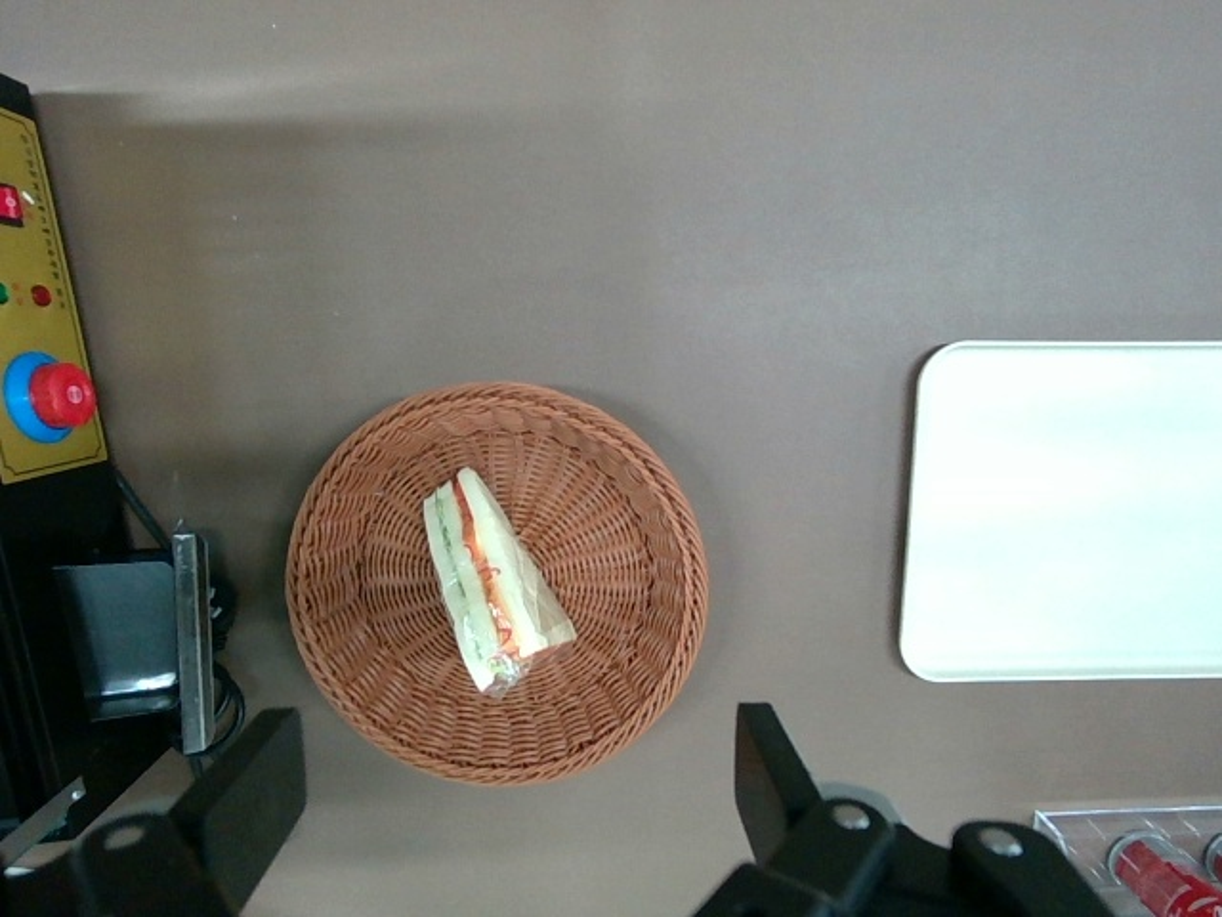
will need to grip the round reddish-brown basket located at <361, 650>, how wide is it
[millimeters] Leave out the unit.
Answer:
291
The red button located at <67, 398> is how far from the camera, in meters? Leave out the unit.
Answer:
0.477
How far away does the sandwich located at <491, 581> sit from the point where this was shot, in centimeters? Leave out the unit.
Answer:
47.0
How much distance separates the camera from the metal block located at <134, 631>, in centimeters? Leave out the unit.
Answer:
49.4
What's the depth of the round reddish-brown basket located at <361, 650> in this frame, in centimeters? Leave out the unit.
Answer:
55.0
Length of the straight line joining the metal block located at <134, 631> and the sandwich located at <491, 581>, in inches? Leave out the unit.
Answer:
9.8
